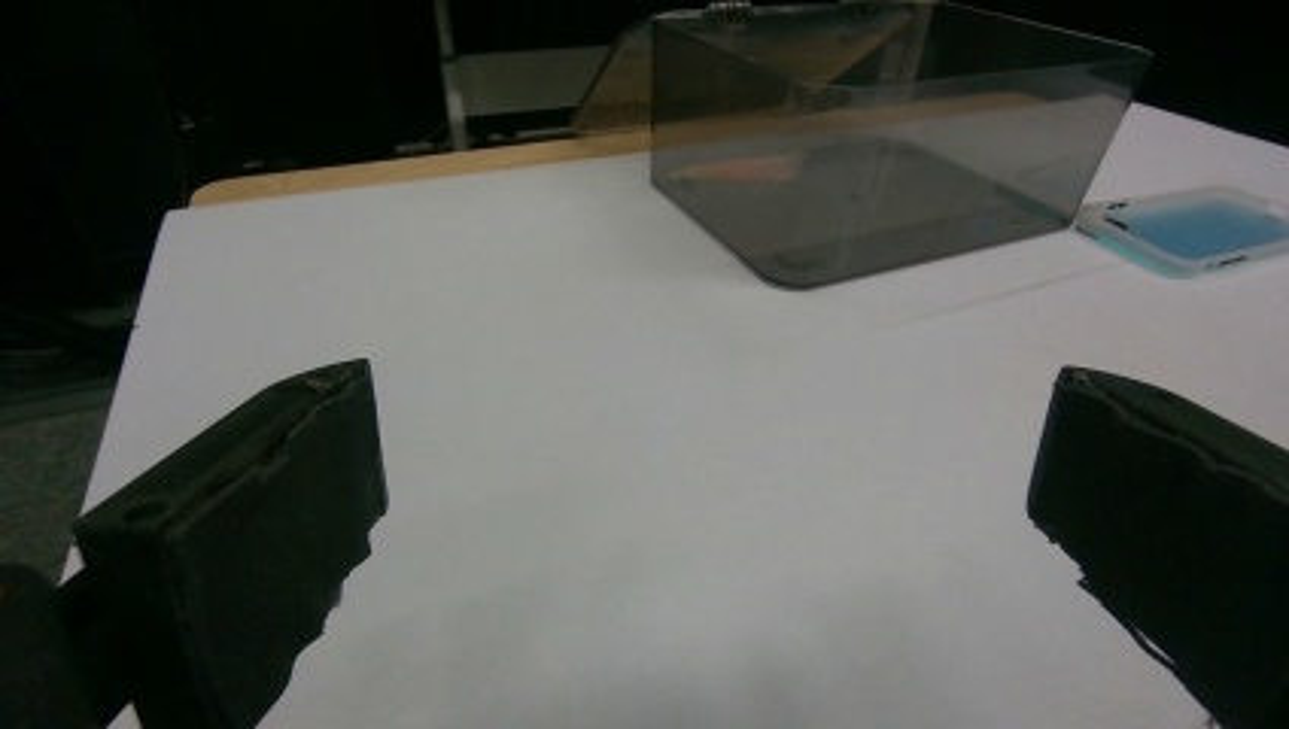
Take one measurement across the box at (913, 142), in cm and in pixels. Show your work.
True span ≈ 25.9 cm
Endpoints: (651, 151), (1110, 136)
Apparent span = sqrt((1110 - 651)^2 + (151 - 136)^2) = 459 px
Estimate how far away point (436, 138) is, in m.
1.696
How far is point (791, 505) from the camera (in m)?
0.224
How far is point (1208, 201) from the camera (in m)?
0.441
